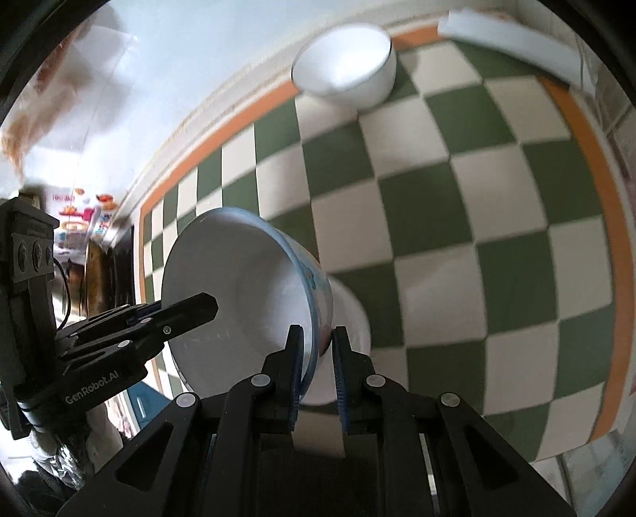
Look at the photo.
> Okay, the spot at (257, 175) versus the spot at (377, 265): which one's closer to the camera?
spot at (377, 265)
